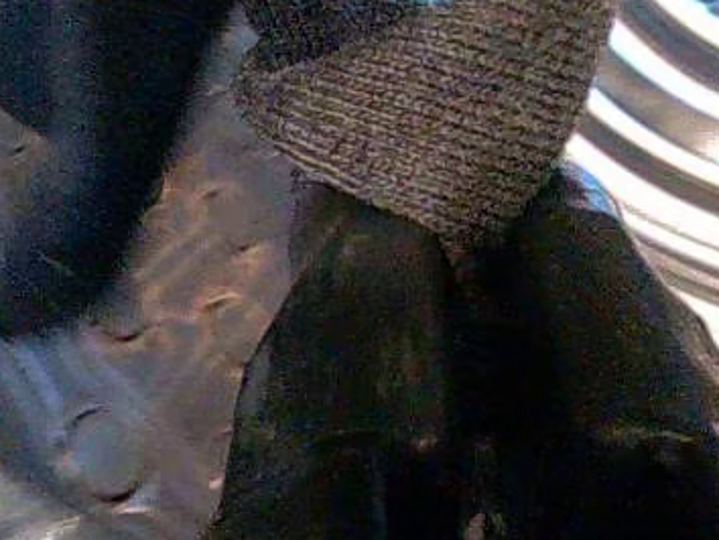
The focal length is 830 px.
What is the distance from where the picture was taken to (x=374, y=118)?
6.7 centimetres

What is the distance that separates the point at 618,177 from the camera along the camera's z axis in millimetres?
443

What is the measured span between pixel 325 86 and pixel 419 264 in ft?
0.060

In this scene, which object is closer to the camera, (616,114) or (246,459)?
(246,459)

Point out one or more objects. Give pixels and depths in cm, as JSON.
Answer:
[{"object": "dark knitted garment", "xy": [425, 98], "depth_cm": 6.5}]

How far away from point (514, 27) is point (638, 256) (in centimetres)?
2.1

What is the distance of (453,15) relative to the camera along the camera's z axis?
66mm

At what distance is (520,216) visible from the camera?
6.8cm

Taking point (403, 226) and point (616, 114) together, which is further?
point (616, 114)

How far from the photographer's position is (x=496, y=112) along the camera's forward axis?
6.5 centimetres

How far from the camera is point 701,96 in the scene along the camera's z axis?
436 millimetres

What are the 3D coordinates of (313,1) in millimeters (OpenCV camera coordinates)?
(-4, -24, 71)

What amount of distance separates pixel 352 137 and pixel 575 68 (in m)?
0.019

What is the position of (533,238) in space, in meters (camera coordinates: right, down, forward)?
(0.014, -0.003, 0.065)

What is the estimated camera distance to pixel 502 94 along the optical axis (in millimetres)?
65

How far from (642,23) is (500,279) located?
42.0 cm

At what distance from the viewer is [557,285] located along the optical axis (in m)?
0.063
